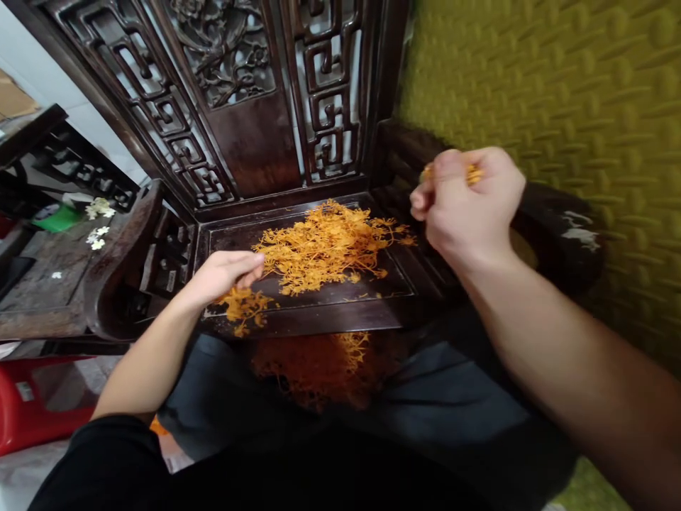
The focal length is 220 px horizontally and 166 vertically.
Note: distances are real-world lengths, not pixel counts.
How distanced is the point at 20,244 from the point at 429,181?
0.919 meters

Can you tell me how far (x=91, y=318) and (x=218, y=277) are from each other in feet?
0.766

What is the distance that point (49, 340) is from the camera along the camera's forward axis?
14.61 inches

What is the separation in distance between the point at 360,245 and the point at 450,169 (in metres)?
0.309

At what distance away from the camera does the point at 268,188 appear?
588mm

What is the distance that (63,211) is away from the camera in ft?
1.244

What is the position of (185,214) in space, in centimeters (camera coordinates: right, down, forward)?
(-46.2, -17.2, 57.7)

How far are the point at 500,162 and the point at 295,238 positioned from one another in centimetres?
36.9

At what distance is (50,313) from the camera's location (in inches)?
10.15

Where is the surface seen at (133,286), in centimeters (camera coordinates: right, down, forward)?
(-45.5, 9.4, 38.0)

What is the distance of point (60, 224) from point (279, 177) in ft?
2.102

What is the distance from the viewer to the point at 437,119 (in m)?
0.506

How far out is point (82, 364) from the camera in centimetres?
62.4

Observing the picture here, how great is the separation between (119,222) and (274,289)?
17.68 inches

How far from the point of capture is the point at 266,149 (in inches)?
19.66

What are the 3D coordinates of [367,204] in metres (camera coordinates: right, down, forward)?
(0.068, -0.191, 0.709)

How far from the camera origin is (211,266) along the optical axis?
245mm

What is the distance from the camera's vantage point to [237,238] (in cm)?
61.4
